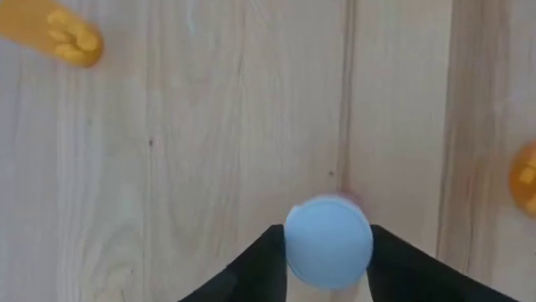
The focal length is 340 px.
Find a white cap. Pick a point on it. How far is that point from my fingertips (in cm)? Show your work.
Where the fingertips would meet: at (328, 242), depth: about 11.0 cm
White cap: at (328, 226), depth: about 10.0 cm
Forward = object depth - fingertip depth = 10.0 - 11.0 = -1.0 cm
Right of the fingertips: about -0.1 cm
Down from the fingertips: about -0.6 cm
Distance = sqrt(forward^2 + right^2 + down^2) = sqrt((-1.0)^2 + (-0.1)^2 + (-0.6)^2) = 1.2 cm
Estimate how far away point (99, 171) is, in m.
0.165
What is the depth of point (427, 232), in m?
0.155
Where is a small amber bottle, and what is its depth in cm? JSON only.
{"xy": [28, 19], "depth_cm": 12.5}
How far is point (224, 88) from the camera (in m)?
0.158
